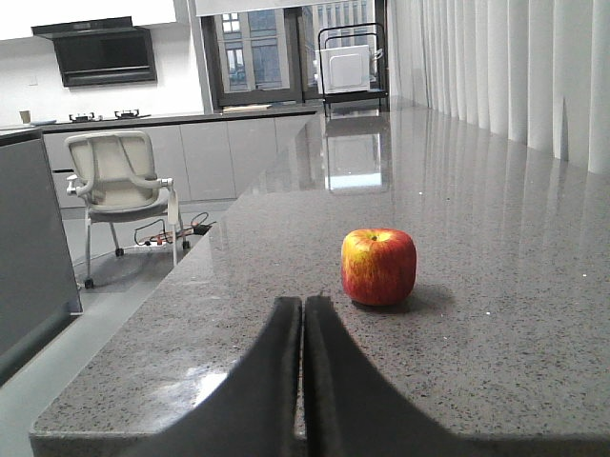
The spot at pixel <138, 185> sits 2.590 meters from the camera.
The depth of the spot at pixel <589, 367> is 0.322 meters.
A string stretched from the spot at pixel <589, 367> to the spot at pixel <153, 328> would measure 0.346 meters.
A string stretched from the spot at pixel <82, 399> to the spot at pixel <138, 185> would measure 2.391 meters.
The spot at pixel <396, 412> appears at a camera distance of 0.075 meters.
